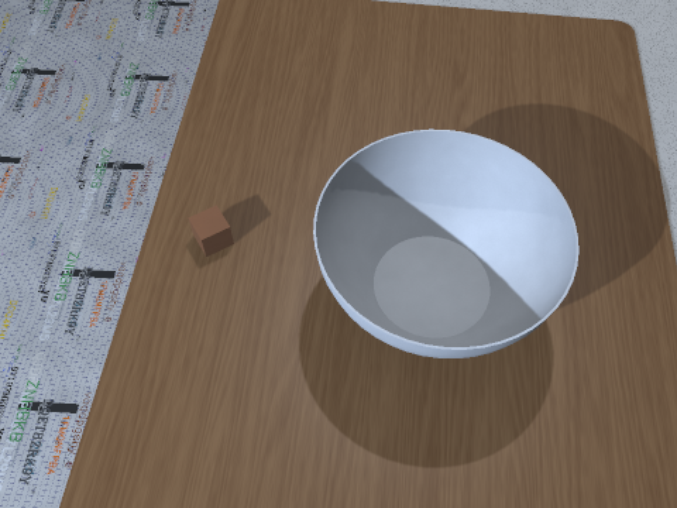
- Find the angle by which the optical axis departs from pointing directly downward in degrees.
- 32 deg.
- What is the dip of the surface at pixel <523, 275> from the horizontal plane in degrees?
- 53 deg.
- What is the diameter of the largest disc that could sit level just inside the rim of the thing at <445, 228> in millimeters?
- 166 millimetres.
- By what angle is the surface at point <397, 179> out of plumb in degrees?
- 29 deg.
